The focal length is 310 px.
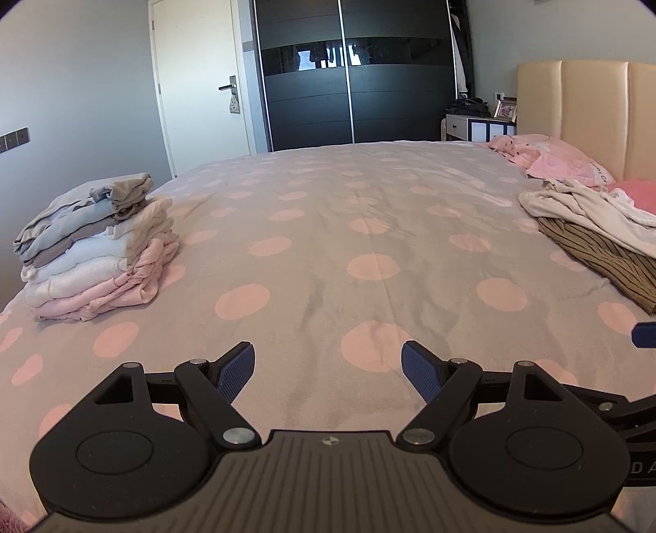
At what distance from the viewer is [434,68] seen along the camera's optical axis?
2011 mm

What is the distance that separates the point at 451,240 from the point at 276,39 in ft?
8.101

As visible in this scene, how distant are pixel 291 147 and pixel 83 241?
7.706 ft

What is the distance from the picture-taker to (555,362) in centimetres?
23.7

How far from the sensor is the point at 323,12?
1821mm

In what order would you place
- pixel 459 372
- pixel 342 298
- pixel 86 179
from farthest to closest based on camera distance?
pixel 86 179 > pixel 342 298 > pixel 459 372

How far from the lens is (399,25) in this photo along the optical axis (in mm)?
1848

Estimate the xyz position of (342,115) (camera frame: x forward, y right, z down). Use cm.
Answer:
(228.8, 10.5, -130.0)

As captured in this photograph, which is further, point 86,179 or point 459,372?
point 86,179

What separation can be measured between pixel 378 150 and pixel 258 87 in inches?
59.44

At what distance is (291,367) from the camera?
0.280 m

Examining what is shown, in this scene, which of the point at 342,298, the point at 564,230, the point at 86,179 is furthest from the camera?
the point at 86,179

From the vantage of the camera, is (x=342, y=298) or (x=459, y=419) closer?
(x=459, y=419)

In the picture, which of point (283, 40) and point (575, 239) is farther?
point (283, 40)

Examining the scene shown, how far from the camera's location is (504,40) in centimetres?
140.1

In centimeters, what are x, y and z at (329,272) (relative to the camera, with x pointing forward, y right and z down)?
(42.1, 0.1, -0.1)

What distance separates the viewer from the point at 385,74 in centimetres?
208.2

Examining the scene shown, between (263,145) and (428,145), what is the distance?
5.033 feet

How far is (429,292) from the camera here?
0.363m

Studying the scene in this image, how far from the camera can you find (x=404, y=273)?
405mm

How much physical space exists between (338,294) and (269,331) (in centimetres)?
9.9

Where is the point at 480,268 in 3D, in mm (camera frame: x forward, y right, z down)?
(398, 213, -7)

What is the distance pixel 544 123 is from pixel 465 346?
1.601 m
